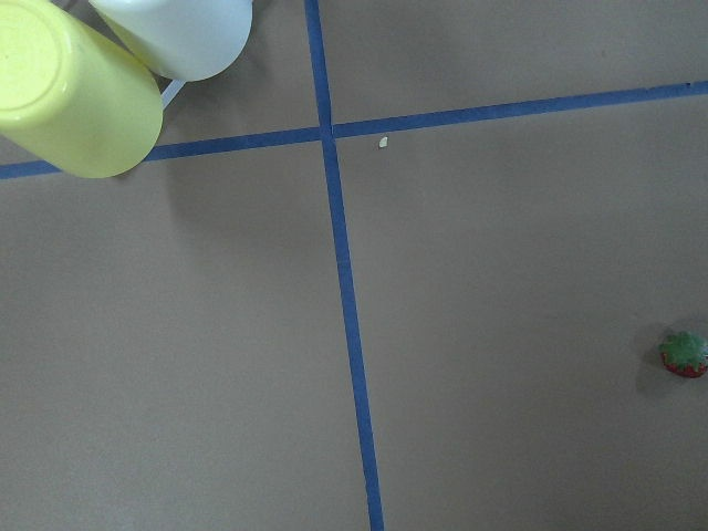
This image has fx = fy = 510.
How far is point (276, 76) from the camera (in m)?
0.36
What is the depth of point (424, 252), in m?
0.37
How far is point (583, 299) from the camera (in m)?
0.37
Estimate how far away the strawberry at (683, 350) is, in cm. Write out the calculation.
True size ≈ 3.0 cm
Endpoints: (683, 332), (683, 376)
Size in the image = 376 - 332 = 44 px
Depth = focal length · true size / size in the image = 510 · 3.0 / 44 = 34.8 cm
